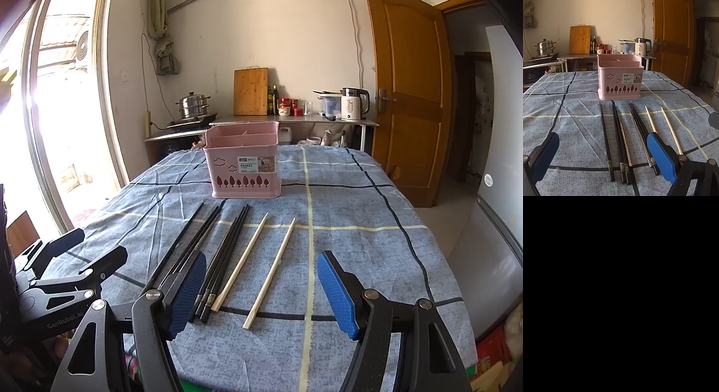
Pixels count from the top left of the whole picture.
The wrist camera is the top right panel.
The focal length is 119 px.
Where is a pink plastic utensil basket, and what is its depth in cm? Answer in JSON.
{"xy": [620, 80], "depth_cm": 37.4}
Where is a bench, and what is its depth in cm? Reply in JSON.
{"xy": [531, 125], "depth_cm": 26.8}
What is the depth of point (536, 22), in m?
1.35
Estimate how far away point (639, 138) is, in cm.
23.9
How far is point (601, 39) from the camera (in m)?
1.62
